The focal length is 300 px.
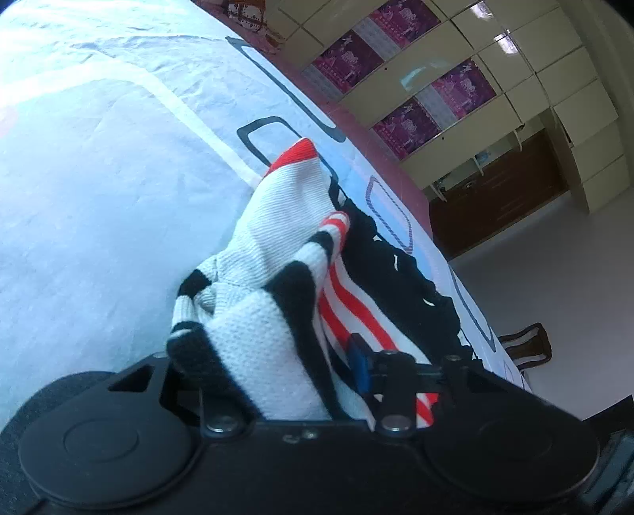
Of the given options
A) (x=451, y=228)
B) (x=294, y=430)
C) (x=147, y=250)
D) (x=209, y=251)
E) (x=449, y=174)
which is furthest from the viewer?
(x=451, y=228)

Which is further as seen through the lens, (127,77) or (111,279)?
(127,77)

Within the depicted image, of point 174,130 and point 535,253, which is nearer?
point 174,130

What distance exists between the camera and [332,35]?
177.0 cm

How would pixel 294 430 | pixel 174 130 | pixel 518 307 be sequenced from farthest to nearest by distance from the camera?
pixel 518 307, pixel 174 130, pixel 294 430

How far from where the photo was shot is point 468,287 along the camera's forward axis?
300.0 centimetres

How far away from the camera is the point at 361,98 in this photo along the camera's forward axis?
6.842ft

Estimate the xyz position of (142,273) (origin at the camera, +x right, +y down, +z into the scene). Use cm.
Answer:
(-7.3, 0.2, 11.3)

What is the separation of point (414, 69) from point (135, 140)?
243.4 cm

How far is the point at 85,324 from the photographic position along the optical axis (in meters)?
0.083

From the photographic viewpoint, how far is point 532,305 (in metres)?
2.163

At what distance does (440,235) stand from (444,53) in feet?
6.831

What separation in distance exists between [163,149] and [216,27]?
1.111ft

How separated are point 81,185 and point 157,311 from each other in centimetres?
7.3

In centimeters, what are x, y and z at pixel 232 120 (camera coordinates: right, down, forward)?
(-6.8, -13.0, 22.9)

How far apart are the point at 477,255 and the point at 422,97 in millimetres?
2075

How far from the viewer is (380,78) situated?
194.0 cm

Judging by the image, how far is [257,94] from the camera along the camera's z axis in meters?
0.291

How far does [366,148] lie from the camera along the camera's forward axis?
1.486 meters

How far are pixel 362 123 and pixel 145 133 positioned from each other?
2415 millimetres

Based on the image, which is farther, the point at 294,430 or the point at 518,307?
the point at 518,307

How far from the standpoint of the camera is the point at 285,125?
30.0 centimetres

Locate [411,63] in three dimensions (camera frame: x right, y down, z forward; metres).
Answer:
(0.790, -1.610, 1.802)
